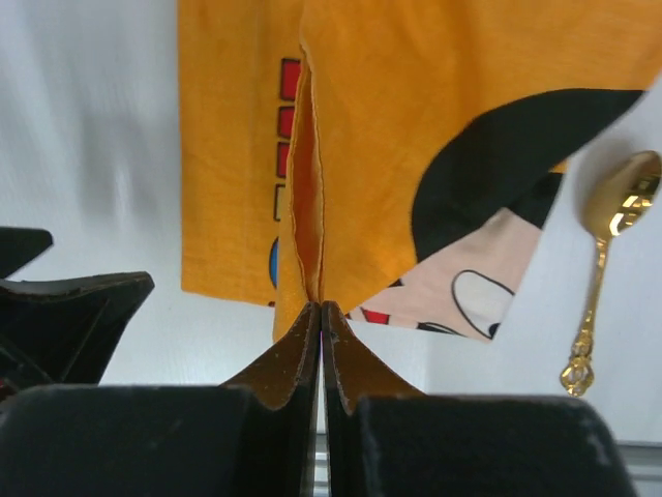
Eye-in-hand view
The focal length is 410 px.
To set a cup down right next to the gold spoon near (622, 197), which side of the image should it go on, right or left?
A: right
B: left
A
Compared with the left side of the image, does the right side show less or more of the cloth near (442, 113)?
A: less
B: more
B
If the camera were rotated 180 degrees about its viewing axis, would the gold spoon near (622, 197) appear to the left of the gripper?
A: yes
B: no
A
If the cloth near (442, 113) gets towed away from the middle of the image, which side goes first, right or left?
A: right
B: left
A
